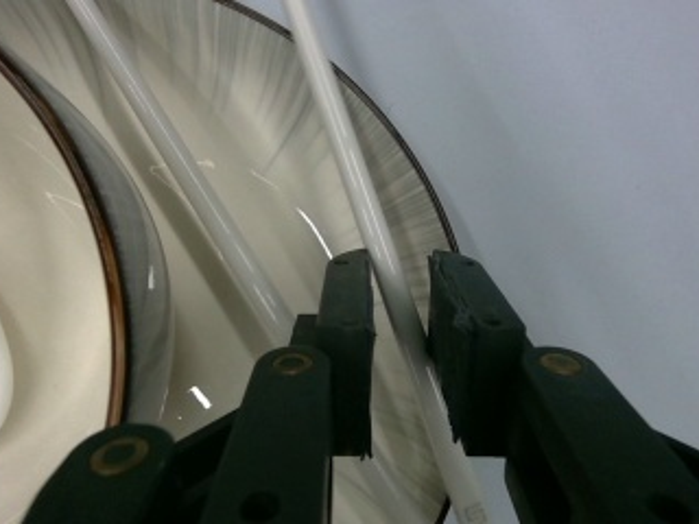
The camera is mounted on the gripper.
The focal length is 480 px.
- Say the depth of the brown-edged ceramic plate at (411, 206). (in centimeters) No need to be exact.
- 10 centimeters
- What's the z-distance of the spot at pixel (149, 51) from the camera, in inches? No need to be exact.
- 4 inches
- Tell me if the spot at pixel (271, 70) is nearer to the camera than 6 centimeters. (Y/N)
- N
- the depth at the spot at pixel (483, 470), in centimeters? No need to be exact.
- 14 centimeters
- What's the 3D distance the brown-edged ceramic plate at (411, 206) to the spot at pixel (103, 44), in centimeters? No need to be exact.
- 7 centimeters
